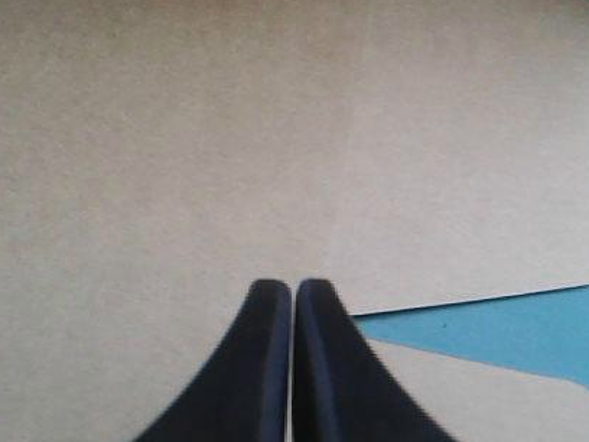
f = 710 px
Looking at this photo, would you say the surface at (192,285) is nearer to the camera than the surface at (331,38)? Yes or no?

Yes.

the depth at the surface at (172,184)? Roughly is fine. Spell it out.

Twenty-five centimetres.

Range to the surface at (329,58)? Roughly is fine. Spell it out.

Twenty-seven centimetres.

